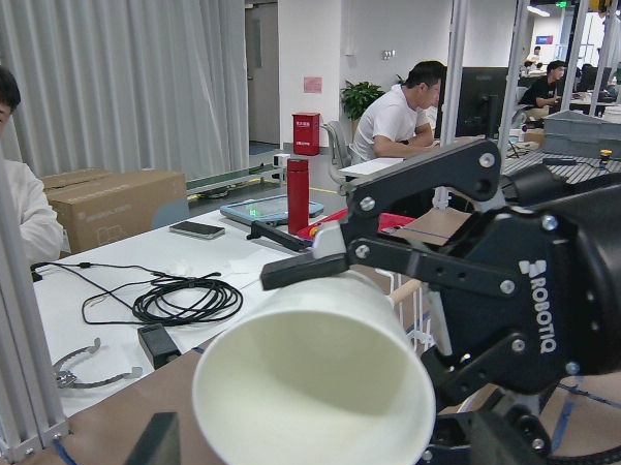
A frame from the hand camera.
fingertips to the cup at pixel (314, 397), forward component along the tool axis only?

The remaining forward travel before the fingers are even with the cup at pixel (314, 397) is 5.7 cm.

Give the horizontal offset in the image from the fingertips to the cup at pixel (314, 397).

The arm's lateral step to align the jaws with the cup at pixel (314, 397) is 0.3 cm left.

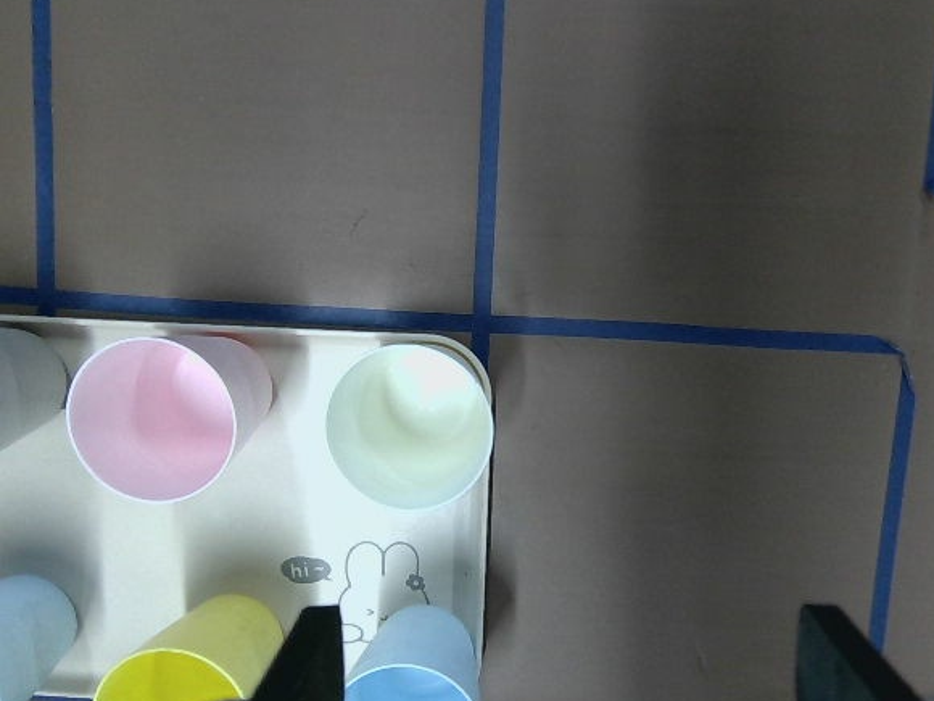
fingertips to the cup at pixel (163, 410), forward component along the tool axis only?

The remaining forward travel before the fingers are even with the cup at pixel (163, 410) is 23.5 cm.

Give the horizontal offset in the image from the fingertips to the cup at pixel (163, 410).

The arm's lateral step to align the jaws with the cup at pixel (163, 410) is 20.2 cm left.

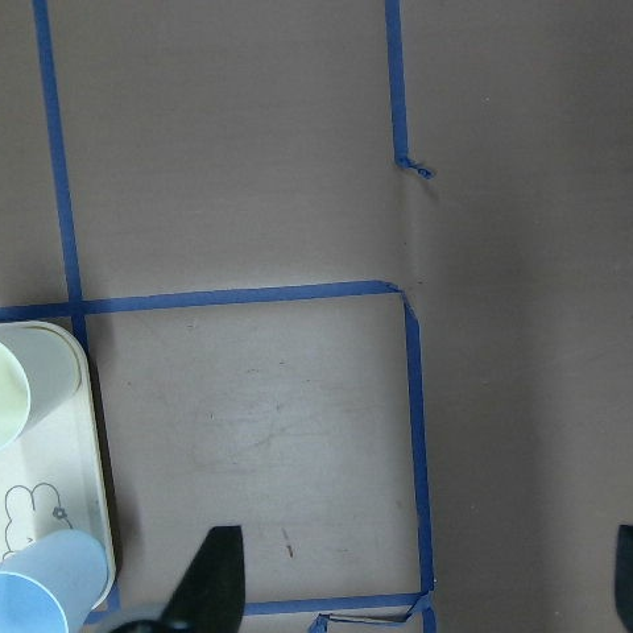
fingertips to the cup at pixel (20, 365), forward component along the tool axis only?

The remaining forward travel before the fingers are even with the cup at pixel (20, 365) is 20.6 cm.

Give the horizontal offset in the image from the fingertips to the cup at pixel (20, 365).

The arm's lateral step to align the jaws with the cup at pixel (20, 365) is 23.4 cm left.

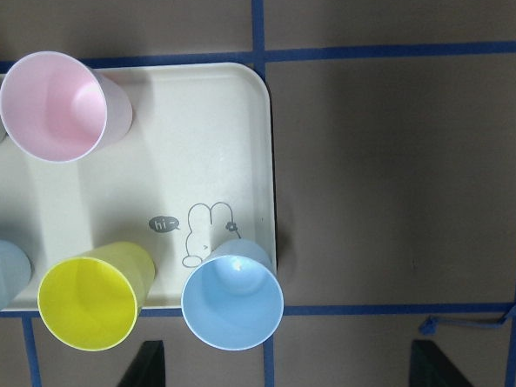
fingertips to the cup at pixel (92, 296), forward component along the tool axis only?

The remaining forward travel before the fingers are even with the cup at pixel (92, 296) is 19.3 cm.

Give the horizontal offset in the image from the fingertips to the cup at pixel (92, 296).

The arm's lateral step to align the jaws with the cup at pixel (92, 296) is 16.2 cm left.

